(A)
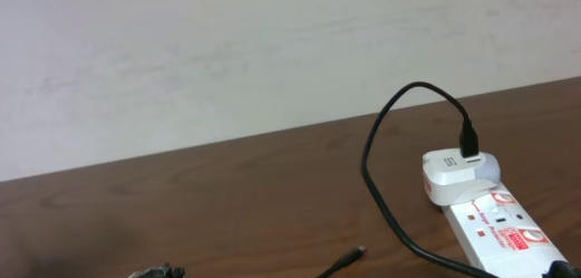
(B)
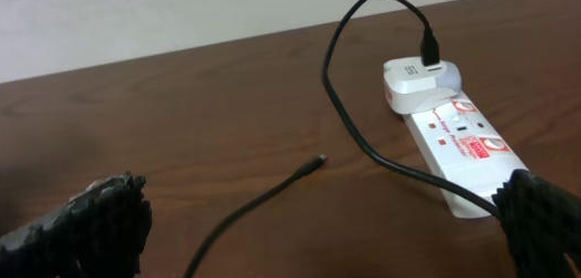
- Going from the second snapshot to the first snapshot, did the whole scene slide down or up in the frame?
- down
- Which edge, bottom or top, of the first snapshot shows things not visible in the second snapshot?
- top
